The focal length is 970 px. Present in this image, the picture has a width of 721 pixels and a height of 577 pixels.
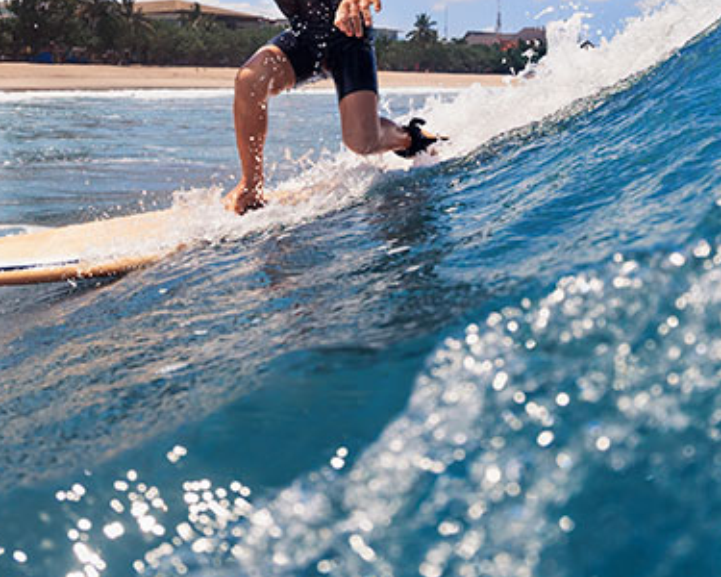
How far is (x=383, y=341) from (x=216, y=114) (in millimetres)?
20319

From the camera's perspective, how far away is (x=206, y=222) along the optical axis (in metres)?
3.45

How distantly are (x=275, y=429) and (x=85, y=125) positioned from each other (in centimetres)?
1510

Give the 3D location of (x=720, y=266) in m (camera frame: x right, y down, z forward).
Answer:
(0.49, -0.03, 1.31)

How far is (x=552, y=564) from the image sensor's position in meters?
0.97

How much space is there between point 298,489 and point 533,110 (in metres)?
3.31

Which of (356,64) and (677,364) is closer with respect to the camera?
(677,364)

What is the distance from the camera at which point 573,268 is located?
1481mm

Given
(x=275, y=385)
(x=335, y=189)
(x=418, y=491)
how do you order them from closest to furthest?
1. (x=418, y=491)
2. (x=275, y=385)
3. (x=335, y=189)

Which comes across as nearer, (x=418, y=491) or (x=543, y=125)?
(x=418, y=491)

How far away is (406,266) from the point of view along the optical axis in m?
1.97

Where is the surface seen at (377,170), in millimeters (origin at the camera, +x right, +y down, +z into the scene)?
(68, -462, 3738)

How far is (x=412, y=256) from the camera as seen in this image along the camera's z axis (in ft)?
6.72

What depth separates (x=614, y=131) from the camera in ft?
9.43

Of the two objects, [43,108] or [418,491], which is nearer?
[418,491]

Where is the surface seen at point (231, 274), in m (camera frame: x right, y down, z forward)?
(-0.33, -0.04, 2.45)

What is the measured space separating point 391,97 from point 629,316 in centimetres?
4527

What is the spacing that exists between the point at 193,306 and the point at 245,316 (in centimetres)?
29

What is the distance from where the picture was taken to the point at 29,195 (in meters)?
6.71

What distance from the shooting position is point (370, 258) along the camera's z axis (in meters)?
2.18

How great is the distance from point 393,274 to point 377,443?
785 mm

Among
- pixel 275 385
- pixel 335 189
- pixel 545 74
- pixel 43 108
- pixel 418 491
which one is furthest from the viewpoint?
pixel 43 108

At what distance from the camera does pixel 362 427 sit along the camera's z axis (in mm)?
1235
